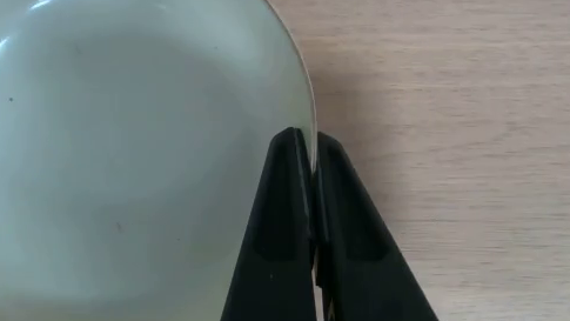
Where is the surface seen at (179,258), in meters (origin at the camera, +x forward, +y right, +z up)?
(0.149, -0.041, -0.038)

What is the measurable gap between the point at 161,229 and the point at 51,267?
4.7 centimetres

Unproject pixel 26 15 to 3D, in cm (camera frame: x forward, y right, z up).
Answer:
(14.2, -9.9, 5.5)

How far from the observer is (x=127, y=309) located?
14.9 centimetres

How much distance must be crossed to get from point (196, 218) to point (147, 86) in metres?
0.05

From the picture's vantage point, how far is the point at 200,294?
146mm

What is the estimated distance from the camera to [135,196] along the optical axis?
0.15 meters

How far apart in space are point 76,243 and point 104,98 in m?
0.06

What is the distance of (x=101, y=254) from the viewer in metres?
0.15

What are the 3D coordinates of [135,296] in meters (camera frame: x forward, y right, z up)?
(0.150, -0.059, -0.053)

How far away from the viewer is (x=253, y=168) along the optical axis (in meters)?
0.14

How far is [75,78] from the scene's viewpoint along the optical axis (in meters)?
0.15

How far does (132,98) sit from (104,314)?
8.5 centimetres

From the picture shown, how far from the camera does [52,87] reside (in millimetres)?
147

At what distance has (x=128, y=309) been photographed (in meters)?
0.15

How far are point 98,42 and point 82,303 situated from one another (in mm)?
102

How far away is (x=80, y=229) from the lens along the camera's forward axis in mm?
151

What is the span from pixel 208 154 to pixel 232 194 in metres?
0.02
